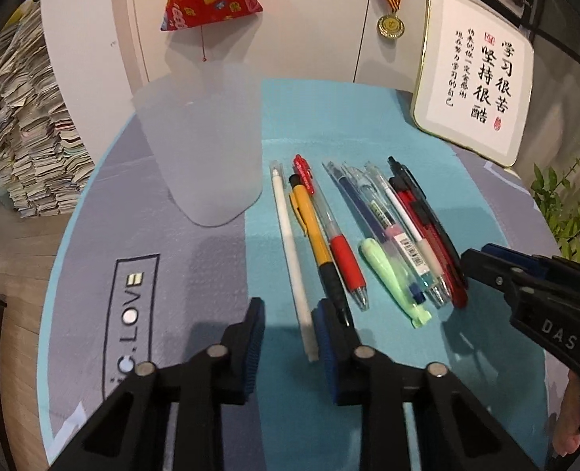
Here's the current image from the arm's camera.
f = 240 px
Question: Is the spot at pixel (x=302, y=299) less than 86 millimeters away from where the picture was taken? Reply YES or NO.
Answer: NO

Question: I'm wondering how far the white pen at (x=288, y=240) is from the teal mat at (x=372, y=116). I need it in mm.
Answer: Straight line: 219 millimeters.

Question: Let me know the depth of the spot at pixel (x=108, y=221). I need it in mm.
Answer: I'd estimate 168 millimeters.

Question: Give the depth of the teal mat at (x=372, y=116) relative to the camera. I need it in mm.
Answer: I'd say 273 millimeters.

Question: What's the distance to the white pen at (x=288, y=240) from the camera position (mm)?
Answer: Maybe 162 millimeters.

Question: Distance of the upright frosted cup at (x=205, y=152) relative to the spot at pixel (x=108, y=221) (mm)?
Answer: About 126 millimeters, straight-line.

